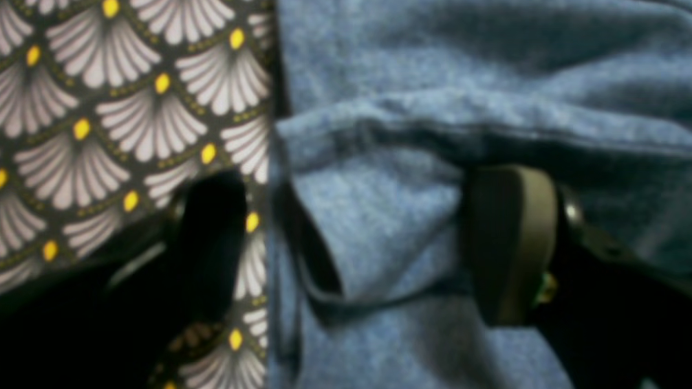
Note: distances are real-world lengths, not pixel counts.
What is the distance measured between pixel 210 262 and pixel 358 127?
0.158 feet

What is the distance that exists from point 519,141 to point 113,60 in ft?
0.415

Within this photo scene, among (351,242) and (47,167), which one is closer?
(351,242)

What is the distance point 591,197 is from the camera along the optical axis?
103 millimetres

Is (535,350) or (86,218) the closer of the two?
(535,350)

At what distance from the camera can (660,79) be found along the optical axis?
0.105 m

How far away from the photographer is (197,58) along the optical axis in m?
0.128

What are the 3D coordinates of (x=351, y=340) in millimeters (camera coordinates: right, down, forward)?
(2, 39, 98)

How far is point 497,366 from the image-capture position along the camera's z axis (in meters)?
0.097

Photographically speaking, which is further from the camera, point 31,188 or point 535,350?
point 31,188

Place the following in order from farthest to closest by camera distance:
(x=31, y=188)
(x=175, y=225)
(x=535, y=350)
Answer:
1. (x=31, y=188)
2. (x=535, y=350)
3. (x=175, y=225)

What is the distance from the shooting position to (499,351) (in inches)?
3.87

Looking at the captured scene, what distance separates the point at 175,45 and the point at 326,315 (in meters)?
0.100

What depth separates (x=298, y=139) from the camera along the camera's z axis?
9.6cm

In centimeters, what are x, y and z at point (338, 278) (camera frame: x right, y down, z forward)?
(-0.2, 2.2, 9.6)

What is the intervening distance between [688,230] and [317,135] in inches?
4.22

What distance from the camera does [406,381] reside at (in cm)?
9.7

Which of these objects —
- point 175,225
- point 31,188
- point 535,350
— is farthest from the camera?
point 31,188

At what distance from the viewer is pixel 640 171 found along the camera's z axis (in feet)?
0.320

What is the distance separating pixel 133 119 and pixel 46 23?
4.0cm

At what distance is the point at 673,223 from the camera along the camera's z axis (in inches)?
3.97

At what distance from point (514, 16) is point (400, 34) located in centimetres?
3.2

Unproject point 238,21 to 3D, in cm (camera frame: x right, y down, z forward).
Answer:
(-3.6, -5.8, 13.0)
